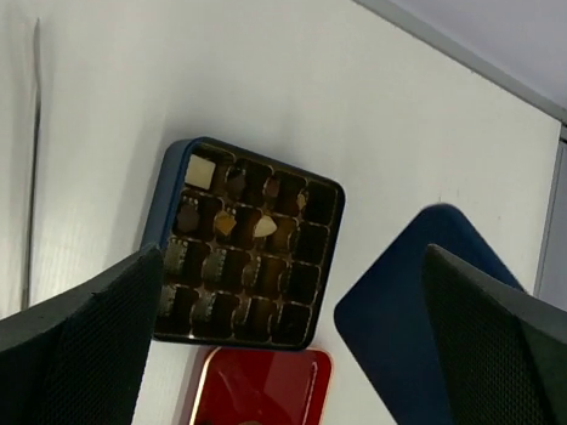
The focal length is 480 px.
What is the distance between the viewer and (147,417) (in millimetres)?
472

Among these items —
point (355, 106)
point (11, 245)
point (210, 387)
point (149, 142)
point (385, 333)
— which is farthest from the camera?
point (355, 106)

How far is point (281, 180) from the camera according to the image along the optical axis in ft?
1.569

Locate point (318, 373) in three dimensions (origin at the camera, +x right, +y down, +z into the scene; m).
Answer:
(0.042, 0.192, 0.574)

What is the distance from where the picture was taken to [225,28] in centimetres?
48.0

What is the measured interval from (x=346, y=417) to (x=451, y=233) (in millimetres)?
383

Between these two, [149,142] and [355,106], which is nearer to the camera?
[149,142]

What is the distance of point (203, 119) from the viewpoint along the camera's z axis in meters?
0.476

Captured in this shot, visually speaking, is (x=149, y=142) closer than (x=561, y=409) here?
No

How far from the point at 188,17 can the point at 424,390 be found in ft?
1.279

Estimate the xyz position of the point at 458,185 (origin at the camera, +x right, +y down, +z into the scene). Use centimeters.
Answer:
(25.8, -4.0, 69.2)

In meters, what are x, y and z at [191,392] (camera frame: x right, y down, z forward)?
(-0.094, 0.183, 0.492)

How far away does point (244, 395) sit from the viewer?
0.525m

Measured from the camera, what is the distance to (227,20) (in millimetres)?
481

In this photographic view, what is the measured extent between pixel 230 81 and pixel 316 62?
114mm

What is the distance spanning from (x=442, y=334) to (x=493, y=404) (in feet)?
0.114

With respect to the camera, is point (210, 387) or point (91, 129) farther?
point (210, 387)

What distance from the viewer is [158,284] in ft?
0.483

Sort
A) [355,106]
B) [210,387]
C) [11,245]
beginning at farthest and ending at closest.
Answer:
[355,106] > [210,387] > [11,245]

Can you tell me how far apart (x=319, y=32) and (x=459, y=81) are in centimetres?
25.5

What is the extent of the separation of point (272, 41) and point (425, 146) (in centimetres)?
26.6

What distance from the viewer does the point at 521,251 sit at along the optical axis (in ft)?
2.604

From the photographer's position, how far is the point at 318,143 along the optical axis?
552mm
